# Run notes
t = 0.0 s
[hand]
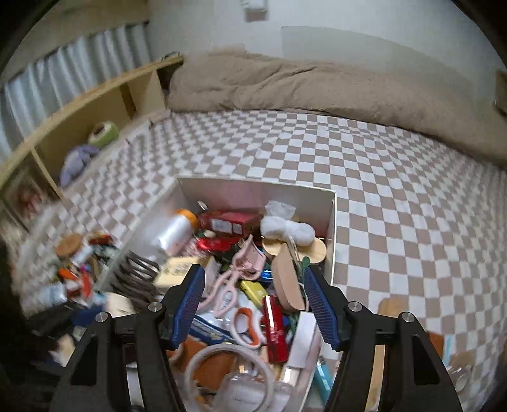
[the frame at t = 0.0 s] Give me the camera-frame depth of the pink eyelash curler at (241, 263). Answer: 23.8 cm, roughly.
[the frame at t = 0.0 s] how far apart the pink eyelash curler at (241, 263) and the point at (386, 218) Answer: Straight line: 30.8 cm.
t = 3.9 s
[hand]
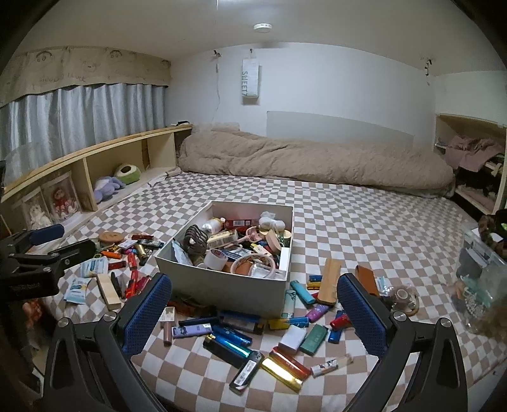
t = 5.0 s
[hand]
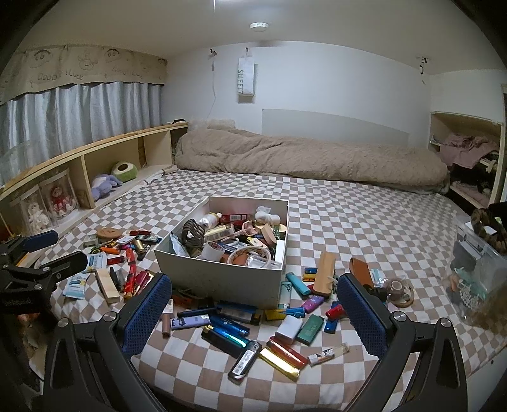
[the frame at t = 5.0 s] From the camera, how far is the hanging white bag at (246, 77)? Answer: 108.3 cm or so.
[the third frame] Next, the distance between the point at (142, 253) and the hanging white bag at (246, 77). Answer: 124.4 cm or so.
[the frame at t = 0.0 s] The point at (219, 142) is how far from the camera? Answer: Roughly 59.8 cm from the viewpoint.
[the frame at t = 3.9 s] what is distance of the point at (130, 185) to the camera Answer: 93.5 cm, roughly.
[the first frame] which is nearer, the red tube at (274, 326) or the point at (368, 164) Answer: The red tube at (274, 326) is the nearer one.
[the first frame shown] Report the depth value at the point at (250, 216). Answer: Roughly 28.9 cm from the viewpoint.
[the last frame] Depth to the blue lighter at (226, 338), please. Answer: About 29.1 cm from the camera.
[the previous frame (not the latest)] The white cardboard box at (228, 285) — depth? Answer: 33.1 cm, roughly.
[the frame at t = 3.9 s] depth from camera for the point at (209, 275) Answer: Its depth is about 32.8 cm.
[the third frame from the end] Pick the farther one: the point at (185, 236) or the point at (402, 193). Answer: The point at (402, 193), it's more distant.
